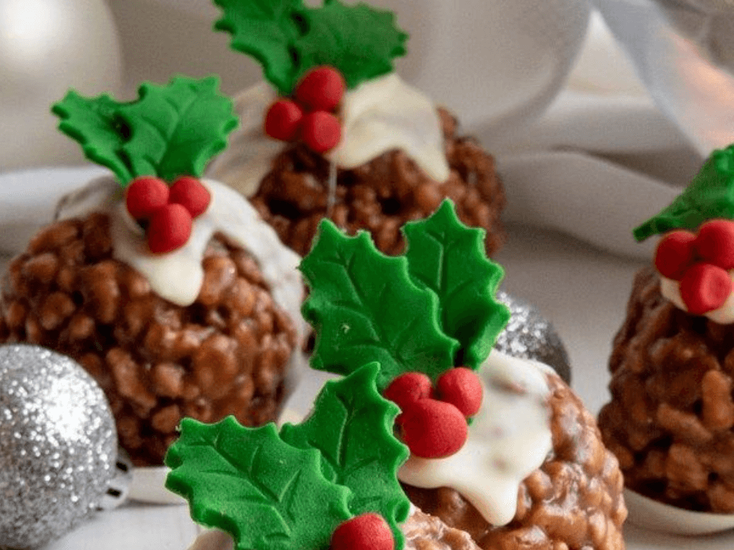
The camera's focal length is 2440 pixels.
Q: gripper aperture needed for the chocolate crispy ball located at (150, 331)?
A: 5.1 centimeters
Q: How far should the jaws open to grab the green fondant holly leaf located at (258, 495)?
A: 1.4 centimeters
